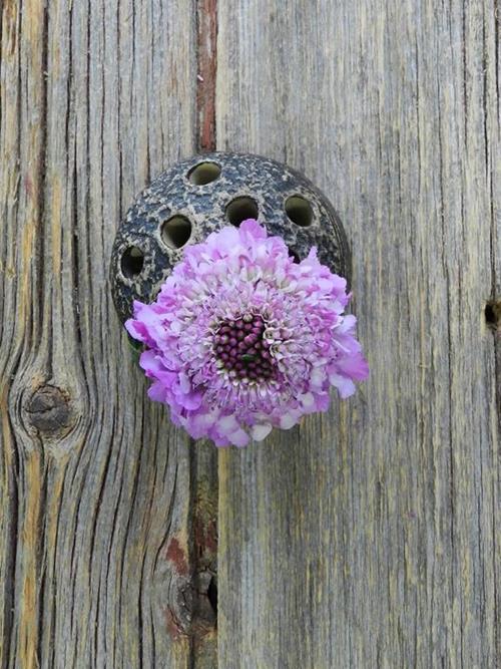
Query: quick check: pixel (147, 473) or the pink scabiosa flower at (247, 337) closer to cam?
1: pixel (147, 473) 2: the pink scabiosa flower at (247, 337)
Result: 2
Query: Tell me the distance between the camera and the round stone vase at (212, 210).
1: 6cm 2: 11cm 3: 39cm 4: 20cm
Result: 3
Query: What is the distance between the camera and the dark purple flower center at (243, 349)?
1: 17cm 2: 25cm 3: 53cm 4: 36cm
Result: 4
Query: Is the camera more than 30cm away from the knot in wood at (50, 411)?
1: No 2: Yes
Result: 2
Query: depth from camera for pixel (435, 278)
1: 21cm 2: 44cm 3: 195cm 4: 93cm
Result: 2
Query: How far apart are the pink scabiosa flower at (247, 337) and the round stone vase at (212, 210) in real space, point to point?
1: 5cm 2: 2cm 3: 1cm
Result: 1
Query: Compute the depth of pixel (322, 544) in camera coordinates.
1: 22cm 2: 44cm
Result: 2
